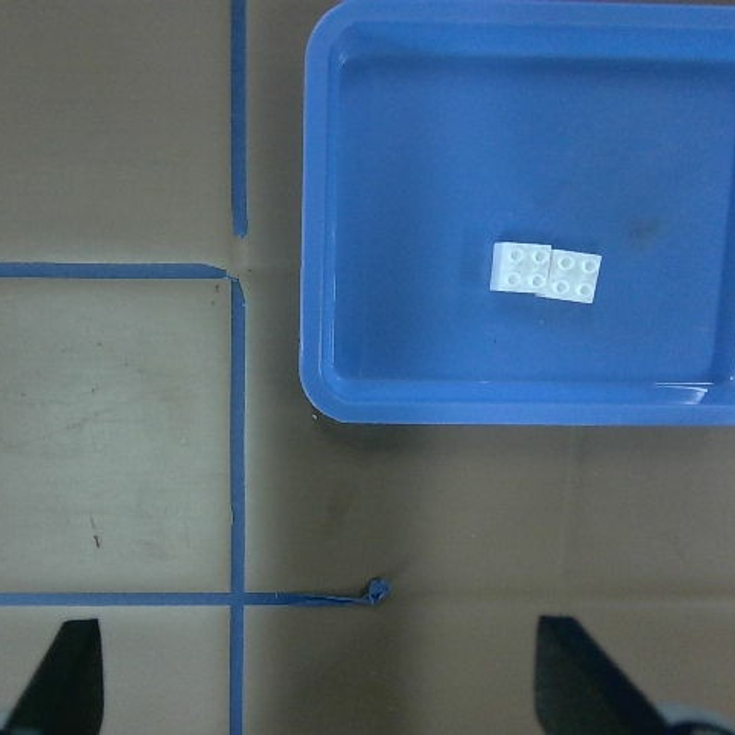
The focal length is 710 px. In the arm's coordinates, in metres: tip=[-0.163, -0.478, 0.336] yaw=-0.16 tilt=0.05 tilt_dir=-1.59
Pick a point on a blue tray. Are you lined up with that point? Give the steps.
Blue tray: at (571, 126)
Going straight down, the gripper lands at: (282, 377)
Gap right in the picture ≈ 0.195 m
Gap up in the picture ≈ 0.169 m
Picture right, in the arm's axes = (cos(yaw), sin(yaw)) = (cos(-0.16), sin(-0.16)) = (0.987, -0.159)
Picture up, in the arm's axes = (-sin(yaw), cos(yaw)) = (0.159, 0.987)
Move = gap right × picture right + gap up × picture up = 0.195 × (0.987, -0.159) + 0.169 × (0.159, 0.987) = (0.219, 0.136) m
Goal = tip + move = (-0.163, -0.478) + (0.219, 0.136) = (0.056, -0.342) m
Distance to move = √(0.219² + 0.136²) = 0.258 m
Lined up (within 0.02 m)? 0.258 ≥ 0.02, so no
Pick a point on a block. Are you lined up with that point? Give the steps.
Block: at (519, 264)
Going straight down, the gripper lands at: (282, 377)
Gap right in the picture ≈ 0.157 m
Gap up in the picture ≈ 0.078 m
Picture right, in the arm's axes = (cos(yaw), sin(yaw)) = (cos(-0.16), sin(-0.16)) = (0.987, -0.159)
Picture up, in the arm's axes = (-sin(yaw), cos(yaw)) = (0.159, 0.987)
Move = gap right × picture right + gap up × picture up = 0.157 × (0.987, -0.159) + 0.078 × (0.159, 0.987) = (0.167, 0.052) m
Goal = tip + move = (-0.163, -0.478) + (0.167, 0.052) = (0.004, -0.426) m
Distance to move = √(0.167² + 0.052²) = 0.175 m
Lined up (within 0.02 m)? 0.175 ≥ 0.02, so no
